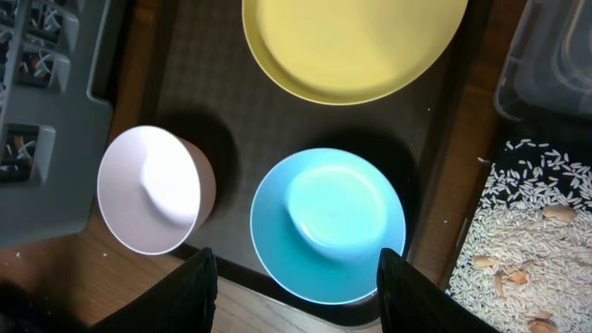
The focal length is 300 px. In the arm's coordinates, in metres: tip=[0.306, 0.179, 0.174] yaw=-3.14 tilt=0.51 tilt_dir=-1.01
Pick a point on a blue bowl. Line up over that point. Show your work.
Blue bowl: at (327, 222)
Where the gripper would land: (350, 206)
Offset right in the image ≈ -0.020 m
Offset up in the image ≈ -0.015 m
Image right, in the arm's axes = (cos(yaw), sin(yaw)) = (cos(-3.14), sin(-3.14)) = (-1.000, -0.002)
Image up, in the arm's axes = (-sin(yaw), cos(yaw)) = (0.002, -1.000)
Move = offset right × image right + offset up × image up = -0.020 × (-1.000, -0.002) + (-0.015) × (0.002, -1.000) = (0.020, 0.015) m
Goal = tip + move = (0.306, 0.179) + (0.020, 0.015) = (0.326, 0.194) m
Length of the move = √(0.020² + 0.015²) = 0.025 m
Lined up before moving (within 0.02 m)? 0.025 ≥ 0.02, so no
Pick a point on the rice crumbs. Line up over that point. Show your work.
Rice crumbs: at (523, 222)
Where the gripper would land: (350, 206)
Offset right in the image ≈ 0.130 m
Offset up in the image ≈ -0.007 m
Image right, in the arm's axes = (cos(yaw), sin(yaw)) = (cos(-3.14), sin(-3.14)) = (-1.000, -0.002)
Image up, in the arm's axes = (-sin(yaw), cos(yaw)) = (0.002, -1.000)
Move = offset right × image right + offset up × image up = 0.130 × (-1.000, -0.002) + (-0.007) × (0.002, -1.000) = (-0.130, 0.007) m
Goal = tip + move = (0.306, 0.179) + (-0.130, 0.007) = (0.176, 0.186) m
Length of the move = √((-0.130)² + 0.007²) = 0.130 m
Lined up before moving (within 0.02 m)? 0.130 ≥ 0.02, so no
